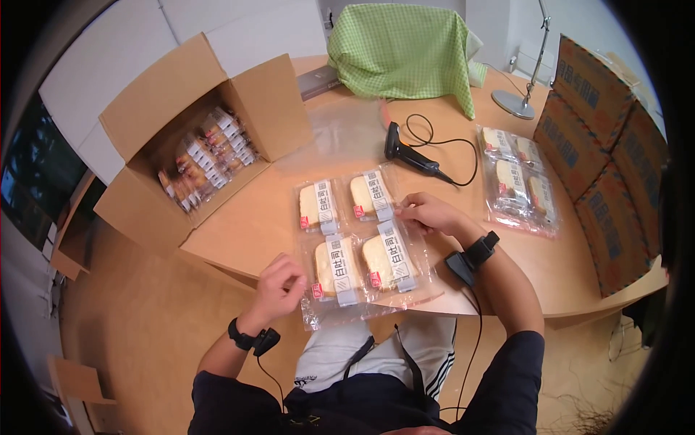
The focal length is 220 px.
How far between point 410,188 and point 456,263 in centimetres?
20.8

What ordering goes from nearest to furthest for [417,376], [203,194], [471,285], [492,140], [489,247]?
[489,247] < [471,285] < [417,376] < [492,140] < [203,194]

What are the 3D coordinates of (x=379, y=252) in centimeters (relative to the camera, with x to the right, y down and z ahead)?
(7.5, 6.3, 39.3)

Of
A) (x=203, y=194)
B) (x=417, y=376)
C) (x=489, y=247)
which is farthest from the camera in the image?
(x=203, y=194)

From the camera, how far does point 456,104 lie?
615 mm

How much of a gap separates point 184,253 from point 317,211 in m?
1.298

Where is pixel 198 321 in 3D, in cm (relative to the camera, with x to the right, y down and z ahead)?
(-84.4, 63.1, 105.9)

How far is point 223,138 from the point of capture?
19.15 inches

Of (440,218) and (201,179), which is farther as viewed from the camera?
(201,179)

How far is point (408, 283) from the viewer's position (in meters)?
0.356

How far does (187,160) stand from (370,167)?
460 millimetres

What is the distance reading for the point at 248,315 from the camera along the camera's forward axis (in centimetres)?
34.0

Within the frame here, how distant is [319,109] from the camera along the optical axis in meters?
0.682

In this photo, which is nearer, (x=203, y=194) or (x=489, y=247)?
(x=489, y=247)

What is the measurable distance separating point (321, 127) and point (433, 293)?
0.537 m

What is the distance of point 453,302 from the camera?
339 mm

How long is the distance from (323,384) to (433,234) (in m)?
0.438

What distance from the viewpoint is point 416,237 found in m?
0.390

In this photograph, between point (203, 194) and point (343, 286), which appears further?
point (203, 194)

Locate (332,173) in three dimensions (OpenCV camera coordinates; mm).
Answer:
(-12, -106, 535)

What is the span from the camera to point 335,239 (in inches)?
16.62

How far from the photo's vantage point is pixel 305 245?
1.457ft

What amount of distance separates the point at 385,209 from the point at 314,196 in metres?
0.156
